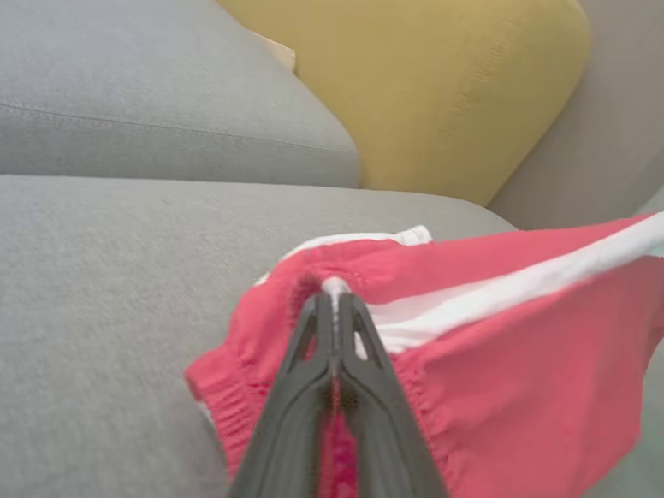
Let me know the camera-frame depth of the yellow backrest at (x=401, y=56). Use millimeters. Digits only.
699
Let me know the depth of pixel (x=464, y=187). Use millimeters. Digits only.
791
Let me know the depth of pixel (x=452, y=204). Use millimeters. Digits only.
600
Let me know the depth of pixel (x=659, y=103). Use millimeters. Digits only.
701
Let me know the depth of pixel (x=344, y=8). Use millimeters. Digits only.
797
